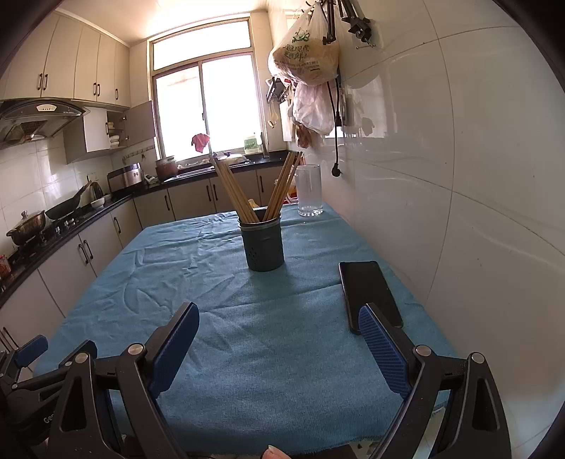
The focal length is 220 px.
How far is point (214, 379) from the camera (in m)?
0.211
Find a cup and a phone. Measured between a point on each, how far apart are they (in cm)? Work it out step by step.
Cup: pixel (309, 176), depth ≈ 60.5 cm
Phone: pixel (363, 282), depth ≈ 33.1 cm
Offset across the image ≈ 26.6 cm
Depth offset = 60.5 − 33.1 = 27.4 cm
Total distance = √(offset across the image² + depth offset²) = √(26.6² + 27.4²) = 38.2 cm
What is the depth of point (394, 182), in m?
0.482
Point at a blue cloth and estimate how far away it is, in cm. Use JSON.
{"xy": [275, 368], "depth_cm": 22.3}
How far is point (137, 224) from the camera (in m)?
1.585
